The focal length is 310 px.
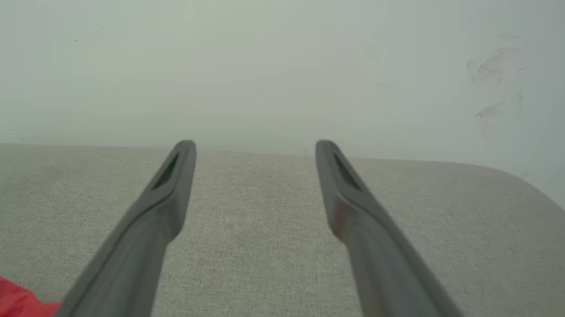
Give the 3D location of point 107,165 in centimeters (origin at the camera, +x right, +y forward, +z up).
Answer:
(-27.1, 44.8, -1.2)

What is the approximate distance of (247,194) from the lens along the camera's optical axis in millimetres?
393

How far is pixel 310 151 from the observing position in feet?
2.26

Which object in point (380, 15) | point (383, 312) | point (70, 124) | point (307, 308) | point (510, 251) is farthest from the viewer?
point (70, 124)

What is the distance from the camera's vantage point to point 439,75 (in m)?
0.61

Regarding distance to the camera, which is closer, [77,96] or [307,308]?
[307,308]

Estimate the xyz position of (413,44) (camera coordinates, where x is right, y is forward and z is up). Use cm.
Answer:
(24.8, 58.3, 21.6)

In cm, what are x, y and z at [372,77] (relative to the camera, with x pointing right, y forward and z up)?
(17.8, 61.4, 16.2)

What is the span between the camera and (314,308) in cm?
26.2

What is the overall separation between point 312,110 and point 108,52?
464 mm

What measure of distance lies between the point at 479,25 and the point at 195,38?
0.54 meters

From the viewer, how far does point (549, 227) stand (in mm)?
372

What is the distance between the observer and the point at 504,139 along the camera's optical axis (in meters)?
0.66

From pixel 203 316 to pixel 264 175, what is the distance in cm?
21.7

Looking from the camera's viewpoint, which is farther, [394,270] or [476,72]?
[476,72]

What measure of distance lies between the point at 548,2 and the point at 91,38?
886 millimetres

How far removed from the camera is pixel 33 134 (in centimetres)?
72.8

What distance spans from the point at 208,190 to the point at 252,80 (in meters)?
0.31

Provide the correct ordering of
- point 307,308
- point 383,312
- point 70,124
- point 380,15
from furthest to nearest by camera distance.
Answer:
1. point 70,124
2. point 380,15
3. point 307,308
4. point 383,312

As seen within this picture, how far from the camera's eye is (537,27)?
559mm

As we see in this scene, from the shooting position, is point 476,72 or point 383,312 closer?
point 383,312

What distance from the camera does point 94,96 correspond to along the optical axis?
2.183ft

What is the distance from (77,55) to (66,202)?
0.44 meters
